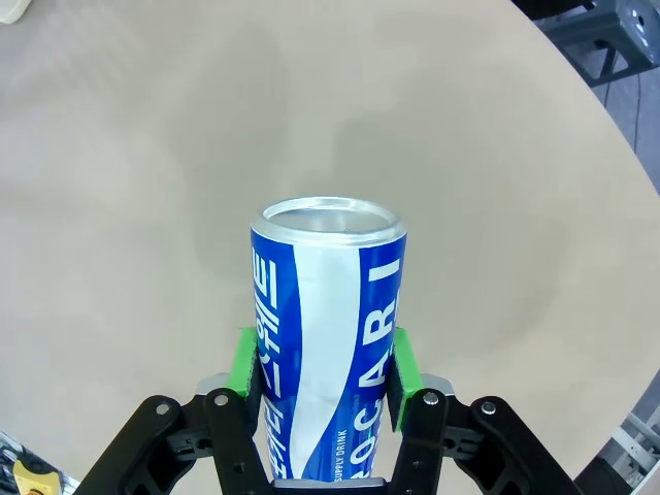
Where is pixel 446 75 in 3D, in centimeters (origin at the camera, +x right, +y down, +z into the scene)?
(7.9, -12.5, 23.1)

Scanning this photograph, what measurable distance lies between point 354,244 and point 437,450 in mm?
57

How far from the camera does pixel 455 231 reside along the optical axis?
0.856 feet

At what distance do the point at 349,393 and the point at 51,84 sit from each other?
10.94 inches

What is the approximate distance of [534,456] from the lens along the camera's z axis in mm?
74

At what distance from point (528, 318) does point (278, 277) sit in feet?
0.88

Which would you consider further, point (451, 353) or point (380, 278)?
point (451, 353)

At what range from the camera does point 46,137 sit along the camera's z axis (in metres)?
0.20

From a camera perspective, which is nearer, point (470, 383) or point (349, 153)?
point (349, 153)

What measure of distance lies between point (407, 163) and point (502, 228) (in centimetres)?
9.3

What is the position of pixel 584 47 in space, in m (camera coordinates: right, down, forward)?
(0.980, -0.808, 1.045)

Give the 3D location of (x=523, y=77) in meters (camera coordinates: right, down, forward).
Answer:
(0.147, -0.137, 0.238)

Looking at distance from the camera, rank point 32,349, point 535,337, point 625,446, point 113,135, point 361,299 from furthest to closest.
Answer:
point 625,446
point 535,337
point 32,349
point 113,135
point 361,299

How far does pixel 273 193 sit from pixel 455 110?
0.14 metres

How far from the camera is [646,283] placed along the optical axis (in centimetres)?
31.3

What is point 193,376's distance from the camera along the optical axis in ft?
0.86

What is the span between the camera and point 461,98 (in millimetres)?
237

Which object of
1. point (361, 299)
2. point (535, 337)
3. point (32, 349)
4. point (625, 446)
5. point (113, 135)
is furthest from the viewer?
point (625, 446)

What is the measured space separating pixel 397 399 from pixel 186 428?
2.57 inches

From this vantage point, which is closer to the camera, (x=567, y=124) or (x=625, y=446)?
(x=567, y=124)

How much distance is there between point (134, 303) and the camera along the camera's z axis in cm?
24.1

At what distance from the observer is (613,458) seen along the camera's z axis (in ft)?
5.56

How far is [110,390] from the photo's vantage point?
25.4cm
